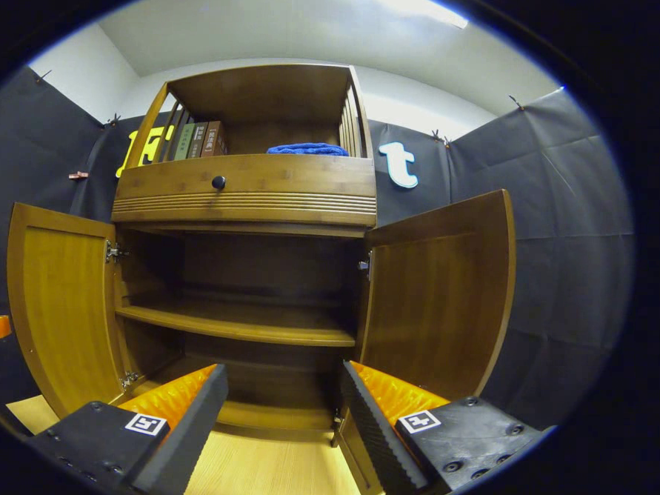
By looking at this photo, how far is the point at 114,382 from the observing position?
28.3cm

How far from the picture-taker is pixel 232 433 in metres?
0.40

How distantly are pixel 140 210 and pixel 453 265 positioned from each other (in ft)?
1.68

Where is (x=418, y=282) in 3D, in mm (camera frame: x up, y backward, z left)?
(-44, -260, -104)

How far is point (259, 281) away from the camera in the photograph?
2.441 feet

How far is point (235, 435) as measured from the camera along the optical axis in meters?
0.40

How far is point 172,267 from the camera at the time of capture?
2.036ft

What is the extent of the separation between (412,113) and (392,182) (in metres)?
0.68

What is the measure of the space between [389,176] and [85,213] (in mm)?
1447

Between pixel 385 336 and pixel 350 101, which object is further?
pixel 350 101

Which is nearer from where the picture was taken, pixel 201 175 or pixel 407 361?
pixel 407 361

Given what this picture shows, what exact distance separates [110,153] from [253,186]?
101.2 centimetres

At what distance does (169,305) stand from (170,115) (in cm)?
67.2

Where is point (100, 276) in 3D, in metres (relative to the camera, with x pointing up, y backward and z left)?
(-0.059, -0.301, 0.446)

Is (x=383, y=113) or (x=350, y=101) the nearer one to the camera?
(x=350, y=101)

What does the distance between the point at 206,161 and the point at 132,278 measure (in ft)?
1.18

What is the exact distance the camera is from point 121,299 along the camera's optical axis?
14.39 inches

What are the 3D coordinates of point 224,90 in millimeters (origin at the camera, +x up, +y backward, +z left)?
(594, -556, 302)

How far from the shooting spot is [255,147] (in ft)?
2.62

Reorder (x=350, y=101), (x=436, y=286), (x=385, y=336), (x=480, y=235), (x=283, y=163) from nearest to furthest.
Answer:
(x=480, y=235) → (x=436, y=286) → (x=385, y=336) → (x=283, y=163) → (x=350, y=101)

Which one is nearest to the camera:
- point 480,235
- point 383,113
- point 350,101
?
point 480,235

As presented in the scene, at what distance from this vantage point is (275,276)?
754 mm

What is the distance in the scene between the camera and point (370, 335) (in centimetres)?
37.3
